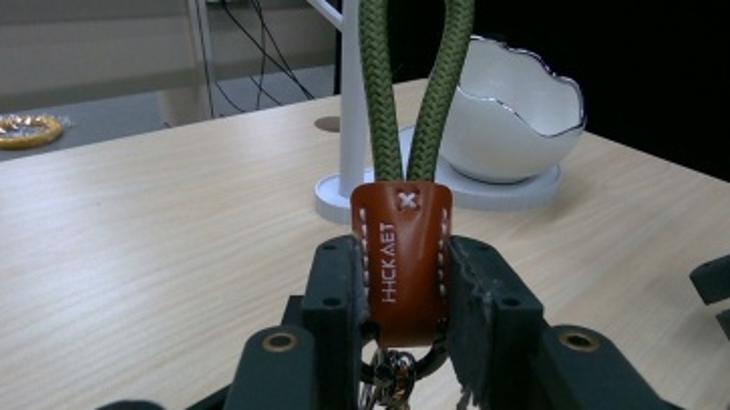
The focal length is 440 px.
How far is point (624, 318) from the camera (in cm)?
27.9
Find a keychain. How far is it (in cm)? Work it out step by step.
Location: (403, 258)
Endpoints: (357, 238), (447, 243)
Apparent span = √((447 - 357)² + (243 - 238)²) = 90 px
Physical span ≈ 2.1 cm
Depth = focal length × physical span / apparent span = 440 × 2.1 / 90 = 10.3 cm
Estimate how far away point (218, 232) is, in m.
0.322
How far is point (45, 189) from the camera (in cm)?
35.4
